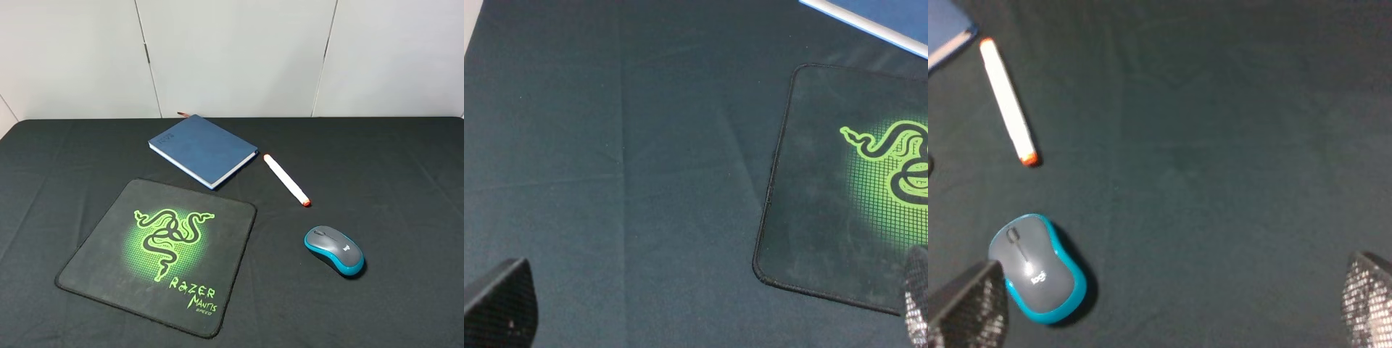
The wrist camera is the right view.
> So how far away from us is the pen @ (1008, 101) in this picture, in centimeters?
43.6 centimeters
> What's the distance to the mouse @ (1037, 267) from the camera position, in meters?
0.352 meters
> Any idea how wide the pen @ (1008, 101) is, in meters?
0.021 meters
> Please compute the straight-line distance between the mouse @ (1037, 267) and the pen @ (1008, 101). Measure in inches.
6.9 inches
